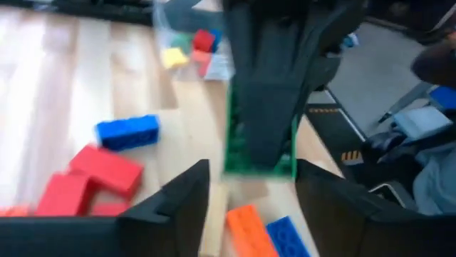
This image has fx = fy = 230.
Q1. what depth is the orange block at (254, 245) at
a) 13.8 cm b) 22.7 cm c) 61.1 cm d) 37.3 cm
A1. b

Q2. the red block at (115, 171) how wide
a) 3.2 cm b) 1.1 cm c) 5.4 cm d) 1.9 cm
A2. a

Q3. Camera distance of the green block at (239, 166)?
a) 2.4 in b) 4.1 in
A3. b

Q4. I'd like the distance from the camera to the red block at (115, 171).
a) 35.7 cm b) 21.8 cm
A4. b

